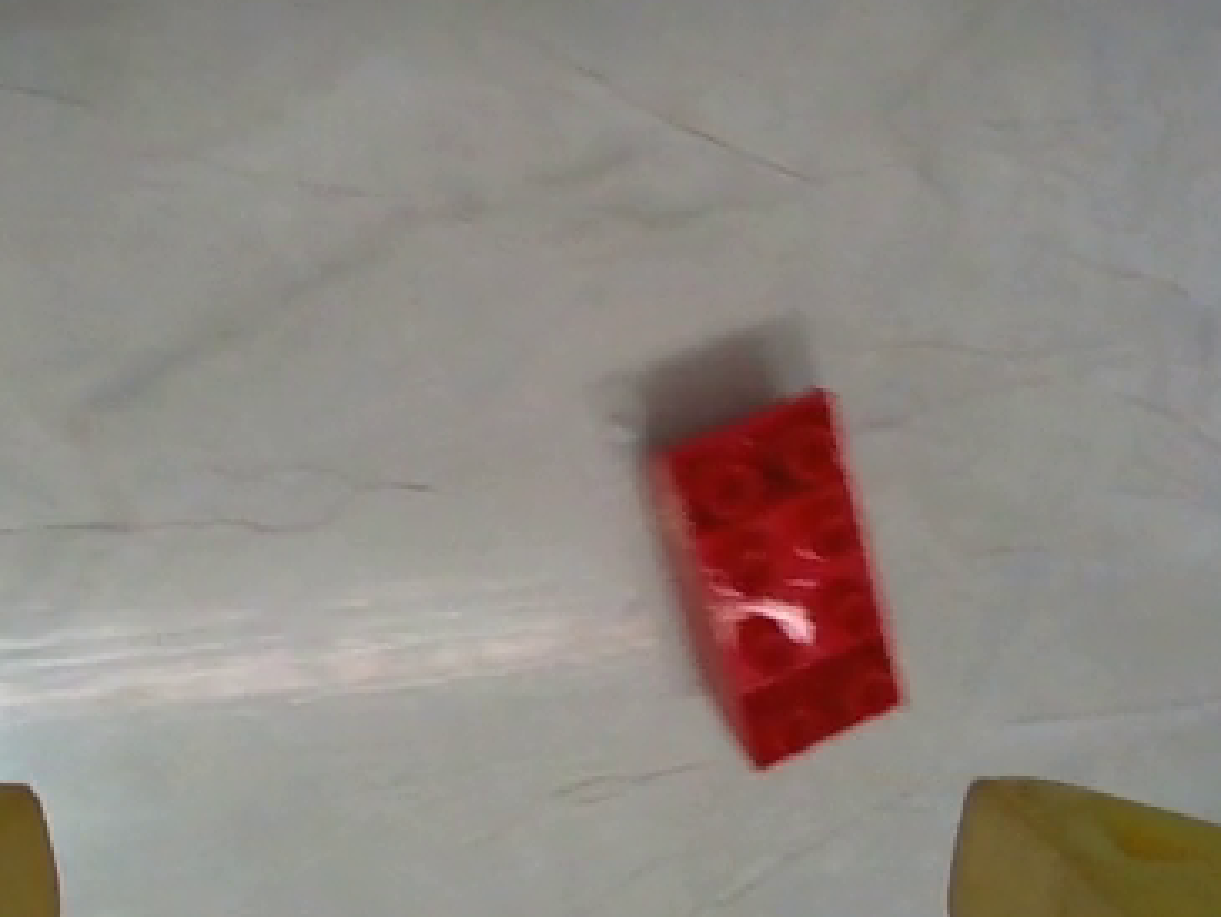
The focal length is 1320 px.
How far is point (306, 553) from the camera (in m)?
0.222
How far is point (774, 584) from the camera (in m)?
0.224
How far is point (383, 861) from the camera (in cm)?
23.7
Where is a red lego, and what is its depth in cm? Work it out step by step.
Pixel: (771, 567)
Endpoints: (687, 606), (868, 557)
Apparent span = sqrt((868 - 687)**2 + (606 - 557)**2) = 188 px
Real span ~ 3.3 cm
Distance = focal length * real span / apparent span = 1320 * 3.3 / 188 = 23.2 cm
